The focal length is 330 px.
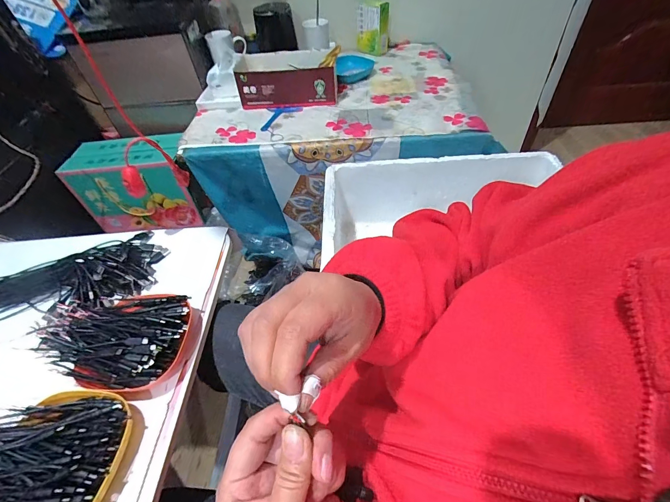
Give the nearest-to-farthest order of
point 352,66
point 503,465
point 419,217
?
1. point 503,465
2. point 419,217
3. point 352,66

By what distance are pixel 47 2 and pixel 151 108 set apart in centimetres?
39.4

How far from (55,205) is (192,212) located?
0.35 meters

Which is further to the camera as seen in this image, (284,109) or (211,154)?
(284,109)

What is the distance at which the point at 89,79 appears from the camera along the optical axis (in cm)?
88.8

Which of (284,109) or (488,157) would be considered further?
(284,109)

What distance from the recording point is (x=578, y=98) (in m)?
1.51

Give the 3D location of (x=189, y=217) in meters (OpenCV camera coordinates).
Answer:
(-0.445, -0.103, 1.003)

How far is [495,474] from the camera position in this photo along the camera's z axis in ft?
0.63

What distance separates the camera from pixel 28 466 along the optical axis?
335 mm

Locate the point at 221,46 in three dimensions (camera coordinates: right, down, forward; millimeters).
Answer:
(-328, -589, 946)

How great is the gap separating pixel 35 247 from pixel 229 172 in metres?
0.40

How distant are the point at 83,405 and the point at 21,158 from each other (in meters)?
0.73

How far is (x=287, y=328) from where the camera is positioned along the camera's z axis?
0.19 m

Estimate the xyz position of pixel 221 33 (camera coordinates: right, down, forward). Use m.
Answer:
(-0.327, -0.625, 0.944)

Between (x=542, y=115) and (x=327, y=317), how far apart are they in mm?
1781

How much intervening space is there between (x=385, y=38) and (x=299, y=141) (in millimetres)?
529

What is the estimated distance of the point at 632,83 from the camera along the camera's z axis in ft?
4.93

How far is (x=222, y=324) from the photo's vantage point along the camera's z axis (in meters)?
0.50

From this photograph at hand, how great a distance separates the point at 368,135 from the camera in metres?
0.74

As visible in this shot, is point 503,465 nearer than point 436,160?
Yes

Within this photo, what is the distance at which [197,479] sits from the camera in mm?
769

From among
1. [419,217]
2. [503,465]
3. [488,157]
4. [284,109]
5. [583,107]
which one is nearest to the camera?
[503,465]
